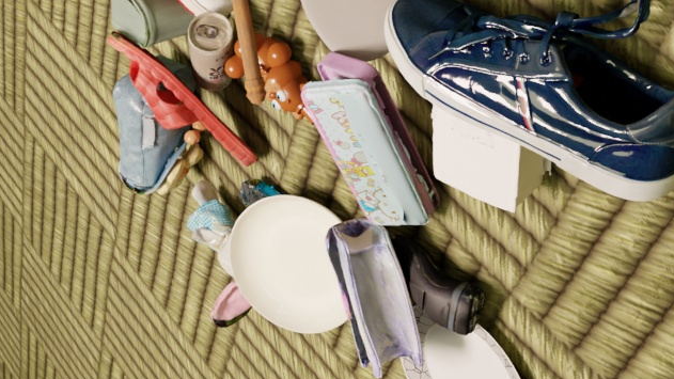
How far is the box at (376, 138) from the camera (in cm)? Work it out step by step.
Opposite edges: (324, 57), (419, 226)
Actual span across the line of sight ≈ 19.5 cm
Span in pixels = √((419 - 324)² + (226 - 57)²) = 194 px
Focal length ≈ 980 px
Distance = focal length · actual span / span in pixels = 980 · 19.5 / 194 = 98.5 cm
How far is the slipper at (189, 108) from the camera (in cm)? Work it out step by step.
Opposite edges: (112, 33), (246, 166)
Actual span across the line of sight ≈ 23.9 cm
Span in pixels = √((246 - 112)² + (166 - 33)²) = 189 px
Distance = focal length · actual span / span in pixels = 980 · 23.9 / 189 = 123.9 cm
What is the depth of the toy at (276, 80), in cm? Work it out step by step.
Opposite edges: (225, 61), (309, 117)
Actual span across the line of sight ≈ 11.9 cm
Span in pixels = √((309 - 225)² + (117 - 61)²) = 101 px
Distance = focal length · actual span / span in pixels = 980 · 11.9 / 101 = 115.5 cm
